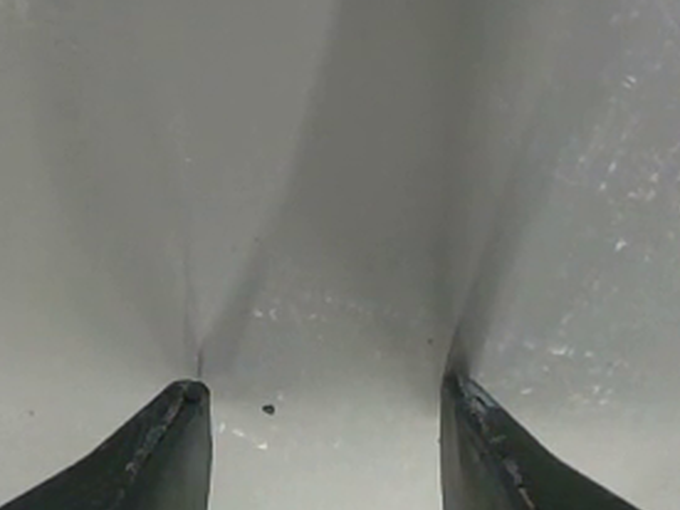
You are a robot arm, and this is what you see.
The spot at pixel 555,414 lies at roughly 6 in from the camera.
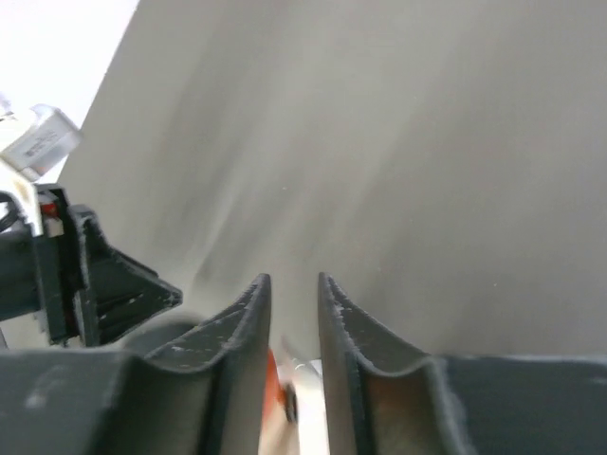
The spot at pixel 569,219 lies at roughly 8 in from the camera.
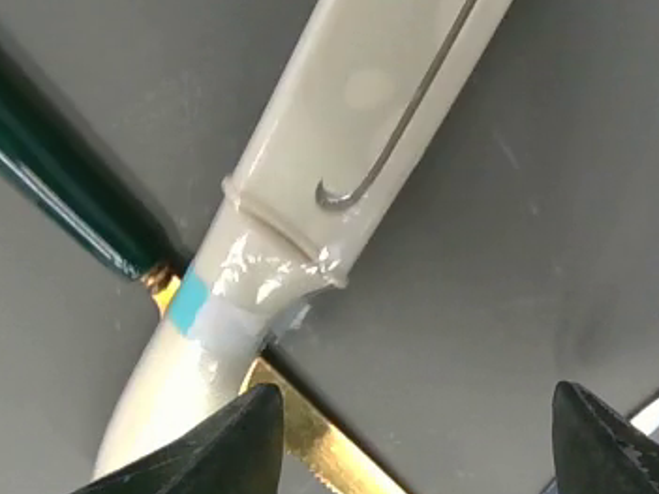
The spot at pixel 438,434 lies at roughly 7 in from the camera.
